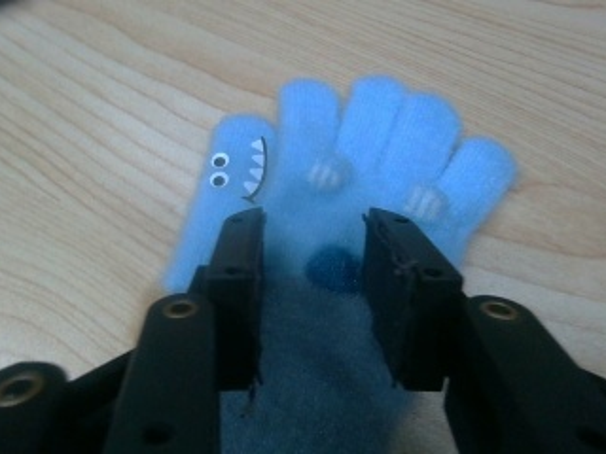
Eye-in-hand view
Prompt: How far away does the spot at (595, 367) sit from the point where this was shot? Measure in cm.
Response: 10.9

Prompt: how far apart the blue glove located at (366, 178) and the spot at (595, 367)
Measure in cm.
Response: 7.6

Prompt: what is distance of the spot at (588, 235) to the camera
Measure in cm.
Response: 12.6

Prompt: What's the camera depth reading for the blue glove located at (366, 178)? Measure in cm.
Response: 12.0

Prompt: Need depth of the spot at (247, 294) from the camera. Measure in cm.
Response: 7.2

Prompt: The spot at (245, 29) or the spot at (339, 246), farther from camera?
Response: spot at (245, 29)

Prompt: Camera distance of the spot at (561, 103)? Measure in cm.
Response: 15.0

